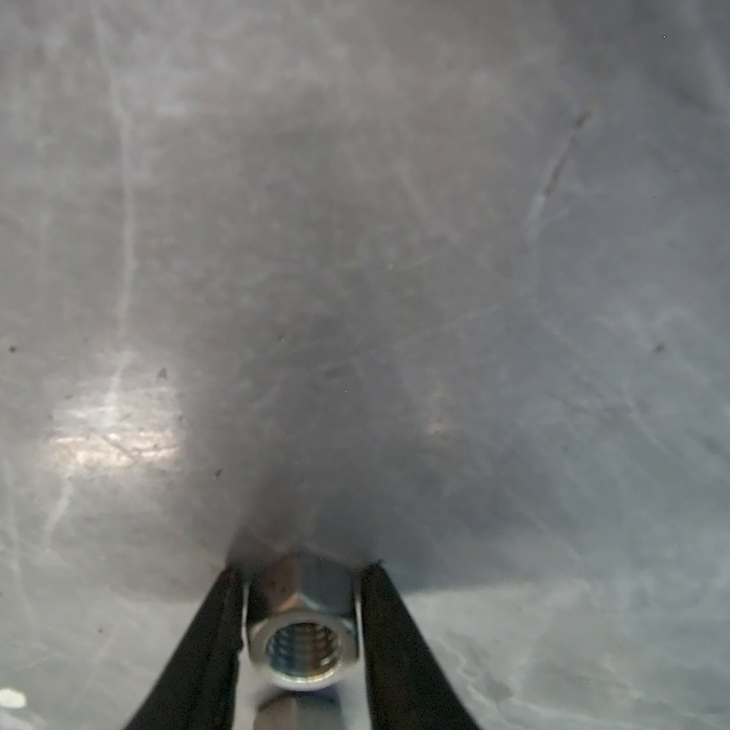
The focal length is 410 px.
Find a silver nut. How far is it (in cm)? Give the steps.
Location: (301, 599)
Endpoints: (246, 626), (355, 618)
Apparent size = sqrt((355 - 246)^2 + (626 - 618)^2) = 109 px
True size ≈ 2.3 cm
Distance from the camera = focal length * true size / apparent size = 410 * 2.3 / 109 = 8.7 cm
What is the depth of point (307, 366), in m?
0.08
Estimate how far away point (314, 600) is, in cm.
8.5
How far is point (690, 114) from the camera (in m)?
0.07
